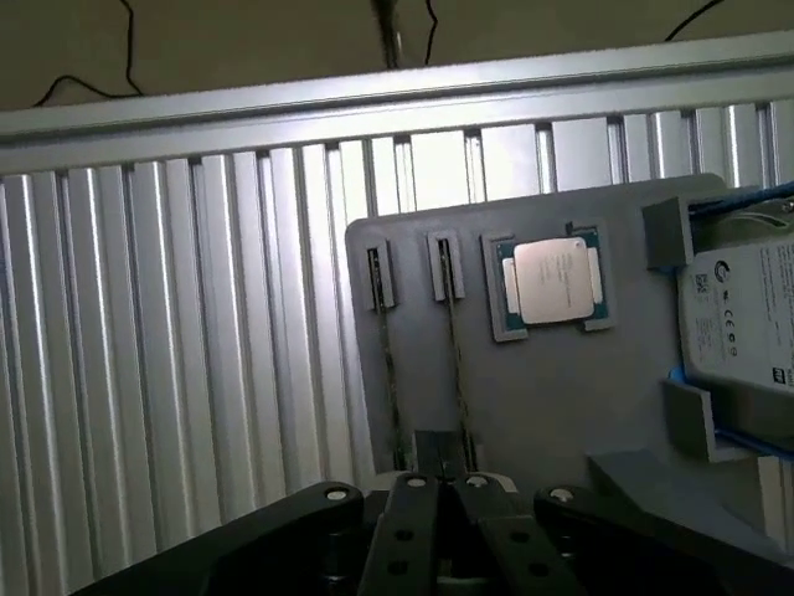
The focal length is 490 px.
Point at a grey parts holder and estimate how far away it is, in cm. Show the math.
Position in the image: (563, 394)
Endpoints: (360, 350), (676, 328)
Apparent span = √((676 − 360)² + (350 − 328)²) = 317 px
Actual span ≈ 17.0 cm
Depth = focal length × actual span / apparent span = 490 × 17.0 / 317 = 26.3 cm
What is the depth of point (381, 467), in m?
0.27
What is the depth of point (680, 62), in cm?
26.5
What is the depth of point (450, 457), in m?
0.13
